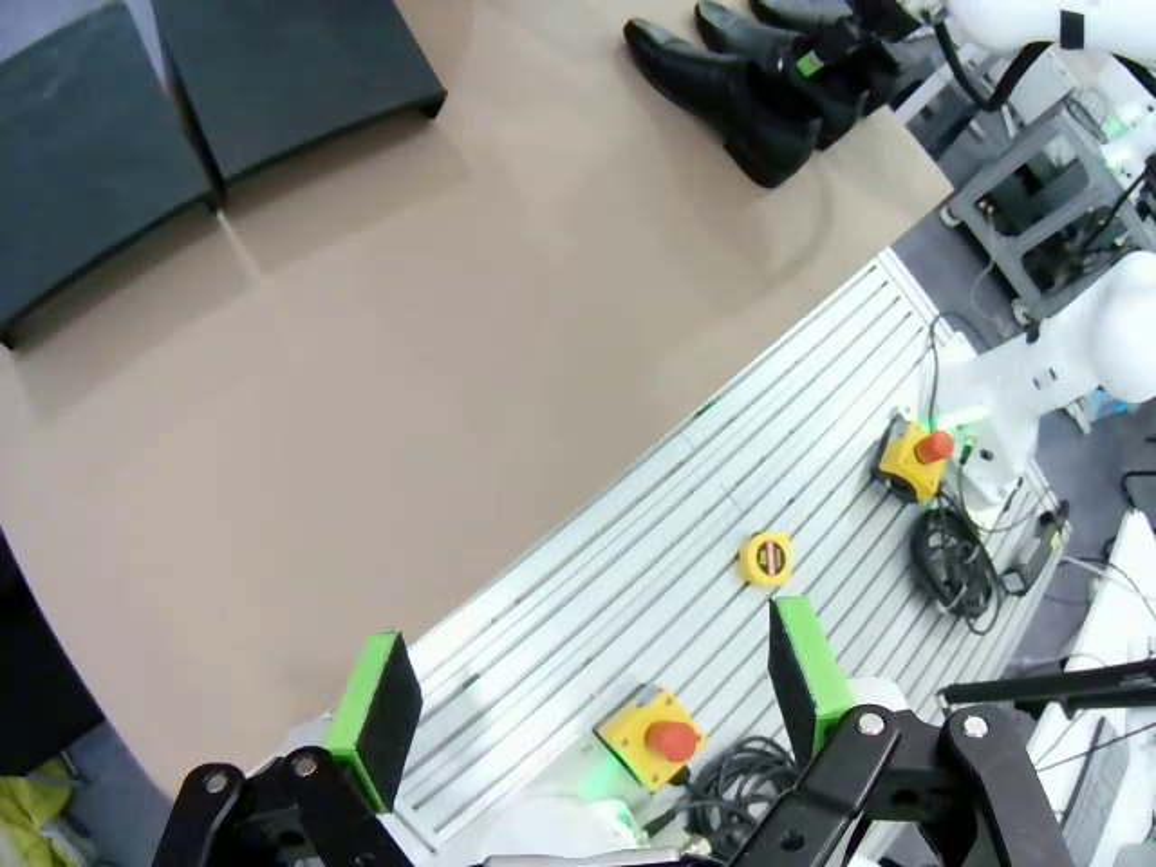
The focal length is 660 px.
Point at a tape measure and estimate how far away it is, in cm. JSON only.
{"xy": [766, 557], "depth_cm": 70.6}
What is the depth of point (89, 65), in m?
0.38
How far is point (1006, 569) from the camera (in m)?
0.83
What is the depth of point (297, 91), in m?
0.46
